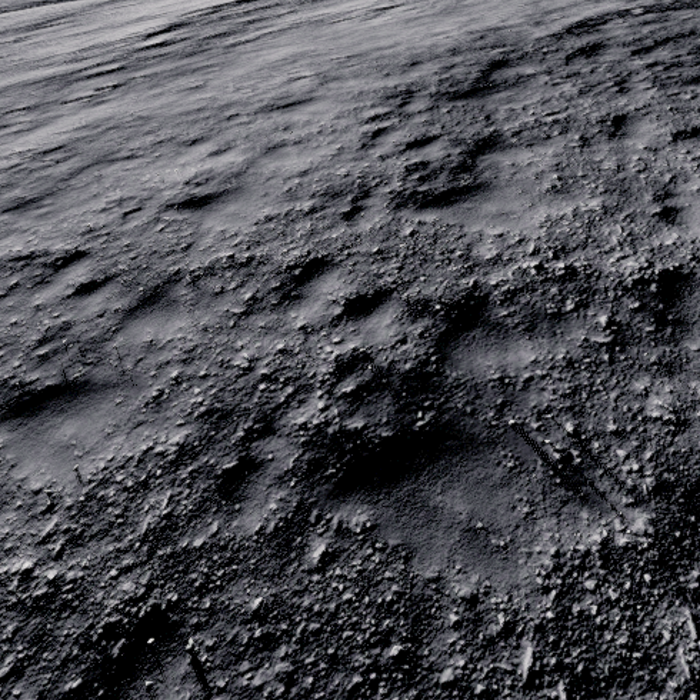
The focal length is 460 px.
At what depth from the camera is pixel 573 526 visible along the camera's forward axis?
11.9 ft

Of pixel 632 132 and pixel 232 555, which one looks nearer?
pixel 232 555

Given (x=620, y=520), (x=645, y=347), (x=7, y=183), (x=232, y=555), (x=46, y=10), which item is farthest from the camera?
(x=46, y=10)

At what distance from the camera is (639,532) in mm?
3521

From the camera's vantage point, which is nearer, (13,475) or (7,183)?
(13,475)

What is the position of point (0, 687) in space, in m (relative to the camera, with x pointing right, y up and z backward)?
(-2.60, -2.49, -3.66)

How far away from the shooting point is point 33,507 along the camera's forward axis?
4529 mm

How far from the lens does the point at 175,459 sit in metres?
4.57

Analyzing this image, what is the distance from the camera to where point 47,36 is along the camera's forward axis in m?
26.5

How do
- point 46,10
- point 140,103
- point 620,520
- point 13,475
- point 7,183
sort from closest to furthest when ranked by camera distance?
1. point 620,520
2. point 13,475
3. point 7,183
4. point 140,103
5. point 46,10

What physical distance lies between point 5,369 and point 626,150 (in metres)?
9.14

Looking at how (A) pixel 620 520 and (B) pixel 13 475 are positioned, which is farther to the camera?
(B) pixel 13 475

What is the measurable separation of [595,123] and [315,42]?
36.0 feet

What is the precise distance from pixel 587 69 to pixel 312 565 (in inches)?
415

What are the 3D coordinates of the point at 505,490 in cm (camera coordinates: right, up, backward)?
(128, -114, -386)

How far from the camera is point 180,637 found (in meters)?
3.65

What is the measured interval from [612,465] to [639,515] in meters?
0.40

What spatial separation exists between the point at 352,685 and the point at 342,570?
0.70m

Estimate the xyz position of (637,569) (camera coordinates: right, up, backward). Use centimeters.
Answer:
(206, -155, -339)

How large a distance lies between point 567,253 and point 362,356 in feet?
9.09

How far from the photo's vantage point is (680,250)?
5049mm

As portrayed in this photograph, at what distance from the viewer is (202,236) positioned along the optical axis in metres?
6.99

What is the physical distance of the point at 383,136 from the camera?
8.31 meters
